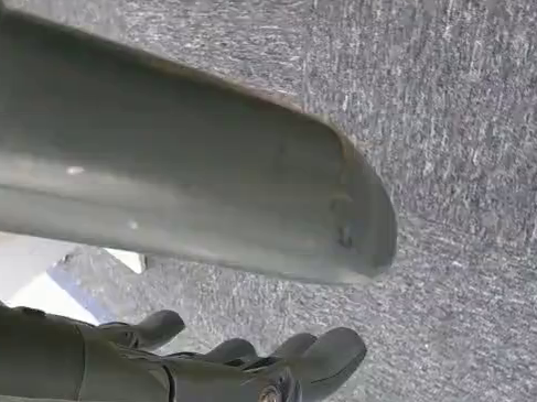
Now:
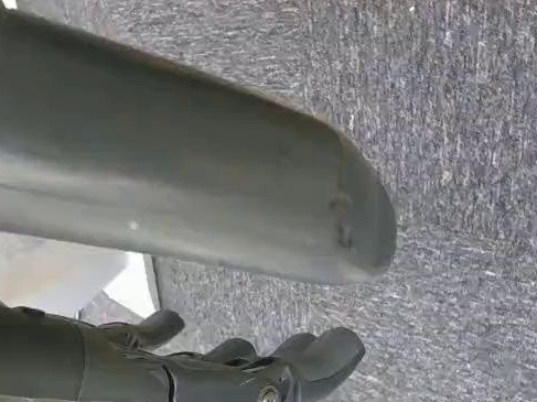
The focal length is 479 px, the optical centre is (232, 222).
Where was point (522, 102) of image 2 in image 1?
[508, 106]
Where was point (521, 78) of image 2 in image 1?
[510, 82]
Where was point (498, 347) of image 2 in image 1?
[456, 332]
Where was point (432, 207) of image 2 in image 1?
[412, 195]
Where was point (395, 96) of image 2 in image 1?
[390, 83]
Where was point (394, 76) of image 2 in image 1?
[391, 63]
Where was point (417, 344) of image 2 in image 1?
[382, 320]
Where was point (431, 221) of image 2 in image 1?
[409, 209]
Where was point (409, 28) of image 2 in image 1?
[411, 16]
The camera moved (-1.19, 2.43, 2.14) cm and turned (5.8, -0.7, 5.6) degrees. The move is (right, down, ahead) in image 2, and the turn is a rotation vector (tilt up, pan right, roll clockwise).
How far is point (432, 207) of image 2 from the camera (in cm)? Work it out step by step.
Same point in image 1: (412, 195)
Lens distortion: small
Without the rotation = (412, 195) rotated by (-5.8, 0.7, -5.6) degrees = (417, 226)
Shift in y = 226 − 207 = 19 px
Pixels from centre = 226 − 222 = 4 px
Depth = (focal length × move down − pixels from centre × move ahead) / shift = (479 × 2.43 − 4 × 2.14) / 19 = (1163.97 − 8.56) / 19 = 1155.41 / 19 = 60.8 cm
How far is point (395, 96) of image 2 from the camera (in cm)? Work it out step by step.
Same point in image 1: (390, 83)
Lens distortion: small
Without the rotation = (390, 83) rotated by (-5.8, 0.7, -5.6) degrees = (381, 119)
Shift in y = 119 − 96 = 23 px
Pixels from centre = 119 − 222 = -103 px
Depth = (focal length × move down − pixels from centre × move ahead) / shift = (479 × 2.43 − (-103) × 2.14) / 23 = (1163.97 − (-220.42)) / 23 = 1384.39 / 23 = 60.2 cm
